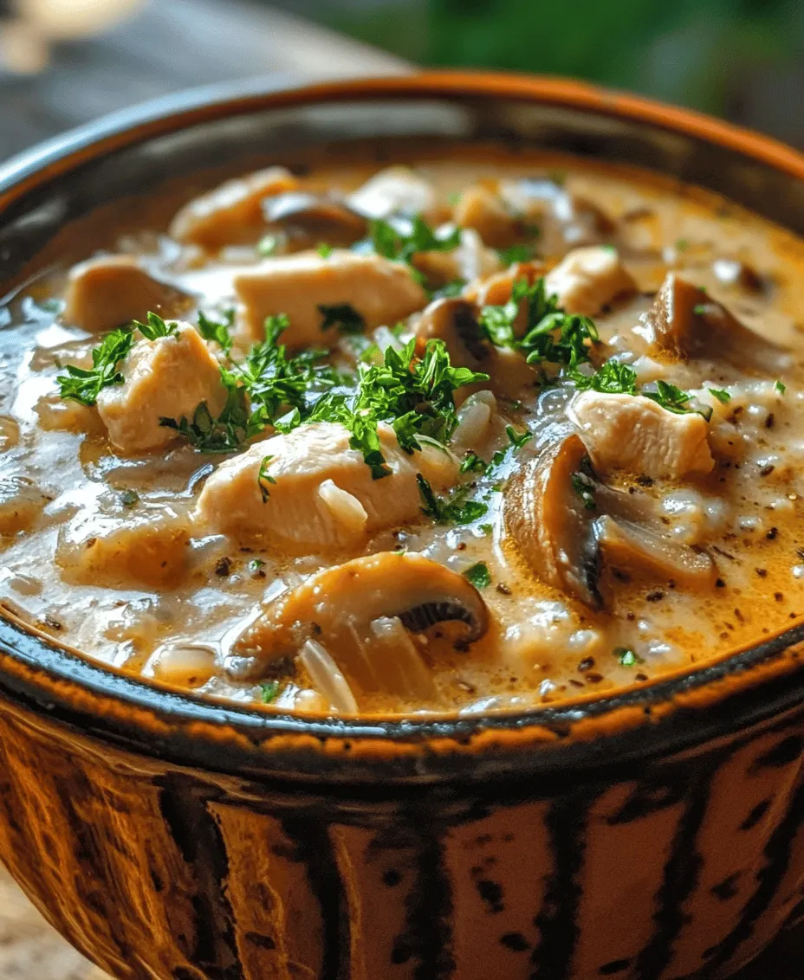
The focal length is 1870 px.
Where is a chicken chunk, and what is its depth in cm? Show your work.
Location: (318, 489)
Edges: (196, 506), (455, 473)
Size in pixels = √((455 - 196)² + (506 - 473)²) = 261 px
Real size ≈ 4.1 cm
Distance from the camera = focal length · real size / size in pixels = 1870 · 4.1 / 261 = 29.4 cm
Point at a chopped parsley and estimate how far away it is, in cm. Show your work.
Location: (400, 400)
Edges: (315, 420), (486, 374)
Size in pixels = √((486 - 315)² + (420 - 374)²) = 177 px
Real size ≈ 2.9 cm
Distance from the camera = focal length · real size / size in pixels = 1870 · 2.9 / 177 = 30.6 cm
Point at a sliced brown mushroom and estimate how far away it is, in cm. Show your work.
Location: (366, 621)
Edges: (233, 644), (484, 602)
Size in pixels = √((484 - 233)² + (644 - 602)²) = 254 px
Real size ≈ 3.7 cm
Distance from the camera = focal length · real size / size in pixels = 1870 · 3.7 / 254 = 27.2 cm
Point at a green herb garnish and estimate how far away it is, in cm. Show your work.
Location: (540, 327)
Edges: (483, 306), (588, 347)
Size in pixels = √((588 - 483)² + (347 - 306)²) = 113 px
Real size ≈ 2.0 cm
Distance from the camera = focal length · real size / size in pixels = 1870 · 2.0 / 113 = 33.1 cm
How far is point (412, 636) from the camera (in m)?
0.274
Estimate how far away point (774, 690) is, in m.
0.244
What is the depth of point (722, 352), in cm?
33.8
